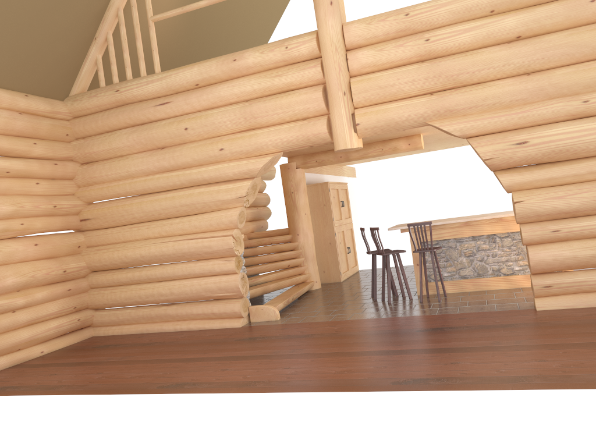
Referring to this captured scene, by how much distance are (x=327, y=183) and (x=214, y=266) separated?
176 inches

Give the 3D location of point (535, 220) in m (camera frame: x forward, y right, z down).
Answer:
(7.04, 3.24, -0.04)

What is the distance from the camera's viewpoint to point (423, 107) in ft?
24.2

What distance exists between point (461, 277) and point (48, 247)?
7177mm

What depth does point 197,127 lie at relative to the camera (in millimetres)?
8630

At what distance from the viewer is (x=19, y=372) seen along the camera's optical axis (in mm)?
7443

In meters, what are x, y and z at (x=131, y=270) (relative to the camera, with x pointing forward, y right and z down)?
(9.31, -3.01, 0.86)

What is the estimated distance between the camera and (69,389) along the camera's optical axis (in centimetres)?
621

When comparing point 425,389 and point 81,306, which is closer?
point 425,389

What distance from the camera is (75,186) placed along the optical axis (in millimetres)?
9592

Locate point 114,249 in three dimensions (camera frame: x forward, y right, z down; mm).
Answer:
(9304, -3300, 467)

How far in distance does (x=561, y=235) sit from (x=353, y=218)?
32.2 feet

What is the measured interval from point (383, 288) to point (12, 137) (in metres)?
6.70

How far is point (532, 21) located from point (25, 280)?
8429 millimetres

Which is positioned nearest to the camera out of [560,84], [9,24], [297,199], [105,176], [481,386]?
[481,386]

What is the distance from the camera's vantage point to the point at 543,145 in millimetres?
6828

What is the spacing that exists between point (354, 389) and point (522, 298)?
4.12m

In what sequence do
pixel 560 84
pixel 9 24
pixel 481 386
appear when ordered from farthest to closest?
pixel 9 24 > pixel 560 84 > pixel 481 386

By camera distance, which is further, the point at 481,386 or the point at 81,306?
the point at 81,306

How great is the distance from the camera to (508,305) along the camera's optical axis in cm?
748

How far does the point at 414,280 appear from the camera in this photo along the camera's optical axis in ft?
35.9

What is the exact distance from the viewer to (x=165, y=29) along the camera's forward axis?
1081 cm
